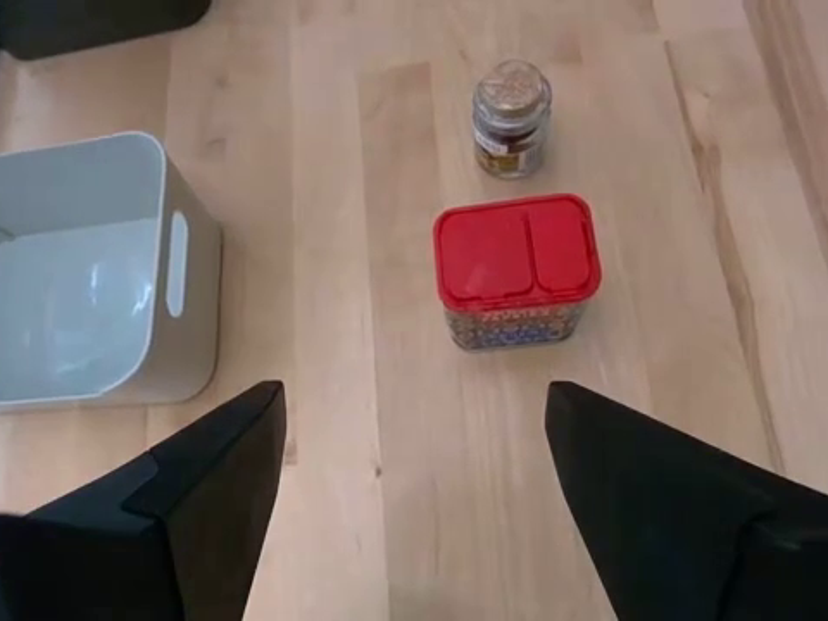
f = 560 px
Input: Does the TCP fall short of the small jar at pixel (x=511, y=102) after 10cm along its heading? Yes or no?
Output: yes
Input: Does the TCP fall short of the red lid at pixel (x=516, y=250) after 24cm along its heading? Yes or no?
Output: no
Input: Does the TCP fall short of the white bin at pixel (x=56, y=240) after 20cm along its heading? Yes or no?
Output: yes
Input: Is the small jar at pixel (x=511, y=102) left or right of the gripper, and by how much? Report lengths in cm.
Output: Roughly 6.1cm to the right.
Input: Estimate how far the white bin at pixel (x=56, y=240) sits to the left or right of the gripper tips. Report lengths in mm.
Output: Close to 223mm to the left.
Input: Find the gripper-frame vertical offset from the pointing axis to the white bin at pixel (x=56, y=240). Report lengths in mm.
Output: It's 26mm down.
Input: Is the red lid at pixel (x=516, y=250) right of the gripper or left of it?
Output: Right, judging by the image.
